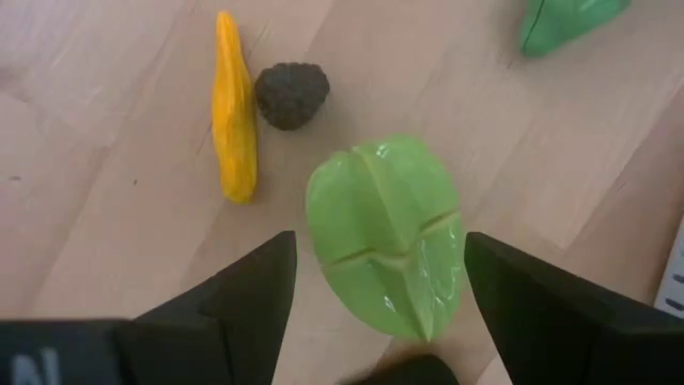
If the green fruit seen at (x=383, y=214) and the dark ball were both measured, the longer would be the green fruit.
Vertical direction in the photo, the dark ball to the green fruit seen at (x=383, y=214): down.
